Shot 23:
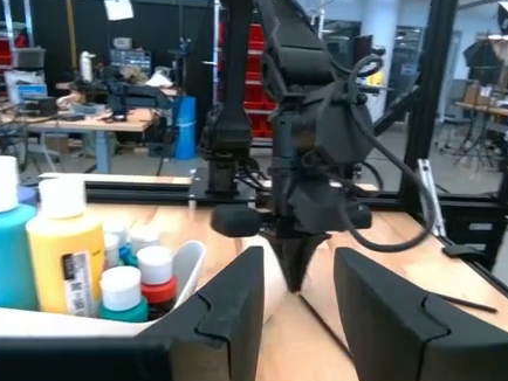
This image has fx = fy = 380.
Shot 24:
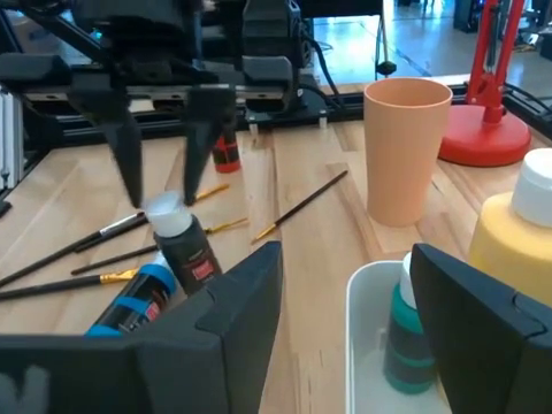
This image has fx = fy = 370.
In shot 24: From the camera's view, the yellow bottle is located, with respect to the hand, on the right.
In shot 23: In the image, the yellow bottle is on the left.
